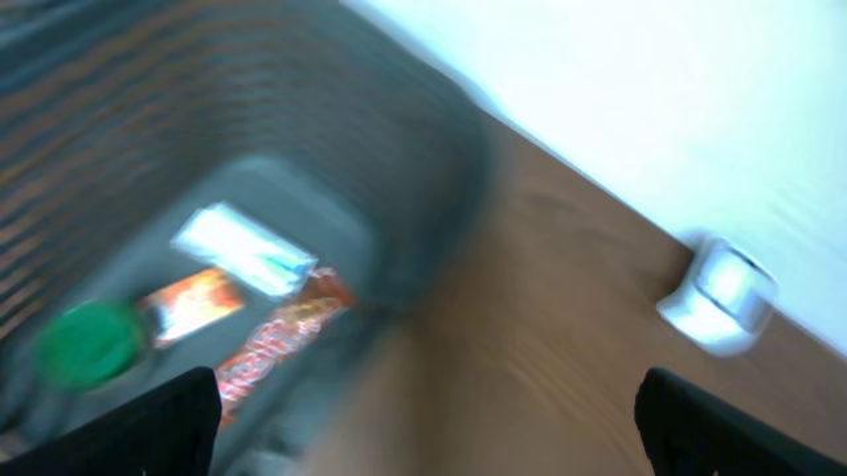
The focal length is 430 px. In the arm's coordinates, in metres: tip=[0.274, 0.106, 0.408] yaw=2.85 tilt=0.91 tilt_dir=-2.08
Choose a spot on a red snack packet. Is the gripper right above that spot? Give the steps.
Red snack packet: at (293, 325)
Spot straight below the gripper: (321, 424)
Offset right in the image ~ -0.041 m
Offset up in the image ~ 0.096 m
Image right, in the arm's axes = (cos(yaw), sin(yaw)) = (cos(2.85), sin(2.85)) = (-0.958, 0.287)
Image up, in the arm's axes = (-sin(yaw), cos(yaw)) = (-0.287, -0.958)
Move = offset right * image right + offset up * image up = -0.041 * (-0.958, 0.287) + 0.096 * (-0.287, -0.958) = (0.012, -0.104) m
Target = tip + move = (0.274, 0.106) + (0.012, -0.104) = (0.286, 0.002) m
Length of the move = sqrt(0.012**2 + (-0.104)**2) = 0.105 m
Lined up (within 0.02 m)? 0.105 >= 0.02, so no
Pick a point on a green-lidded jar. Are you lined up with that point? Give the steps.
Green-lidded jar: at (93, 341)
Spot straight below the gripper: (321, 424)
Offset right in the image ~ -0.191 m
Offset up in the image ~ 0.055 m
Image right, in the arm's axes = (cos(yaw), sin(yaw)) = (cos(2.85), sin(2.85)) = (-0.958, 0.287)
Image up, in the arm's axes = (-sin(yaw), cos(yaw)) = (-0.287, -0.958)
Move = offset right * image right + offset up * image up = -0.191 * (-0.958, 0.287) + 0.055 * (-0.287, -0.958) = (0.167, -0.108) m
Target = tip + move = (0.274, 0.106) + (0.167, -0.108) = (0.441, -0.002) m
Length of the move = sqrt(0.167**2 + (-0.108)**2) = 0.199 m
Lined up (within 0.02 m)? 0.199 >= 0.02, so no
